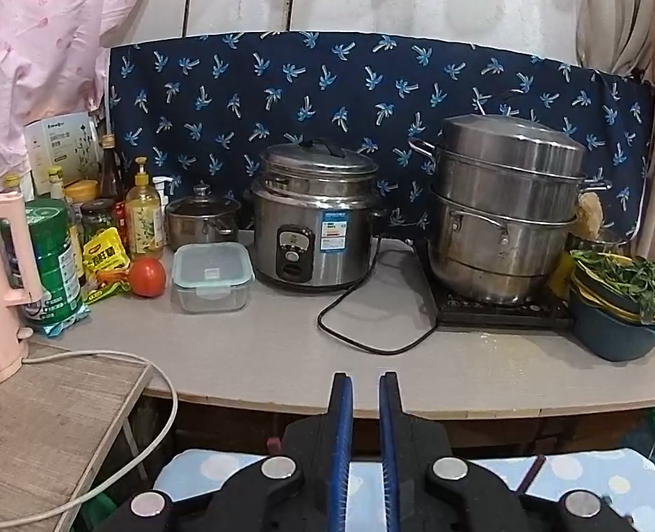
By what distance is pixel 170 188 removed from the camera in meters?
1.06

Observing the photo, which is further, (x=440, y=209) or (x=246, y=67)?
(x=246, y=67)

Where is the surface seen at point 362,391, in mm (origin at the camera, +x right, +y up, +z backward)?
(48, -176, -581)

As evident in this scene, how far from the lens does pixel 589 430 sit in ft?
2.35

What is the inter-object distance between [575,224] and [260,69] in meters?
0.80

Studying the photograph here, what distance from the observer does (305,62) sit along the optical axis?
3.019ft

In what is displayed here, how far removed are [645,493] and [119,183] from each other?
1157 millimetres

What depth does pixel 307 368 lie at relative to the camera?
2.047 ft

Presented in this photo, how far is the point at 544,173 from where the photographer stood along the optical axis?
2.051 feet

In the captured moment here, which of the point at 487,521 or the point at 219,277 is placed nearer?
the point at 487,521

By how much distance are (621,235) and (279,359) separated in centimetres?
88.7

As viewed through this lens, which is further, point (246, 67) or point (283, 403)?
point (246, 67)

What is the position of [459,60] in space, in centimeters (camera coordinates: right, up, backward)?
(30.3, 48.8, -89.6)

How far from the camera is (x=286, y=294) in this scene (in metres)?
0.84

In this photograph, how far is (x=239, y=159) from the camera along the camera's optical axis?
1050 millimetres

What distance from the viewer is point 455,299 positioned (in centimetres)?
76.0

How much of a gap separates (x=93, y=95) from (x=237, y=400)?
0.89 m
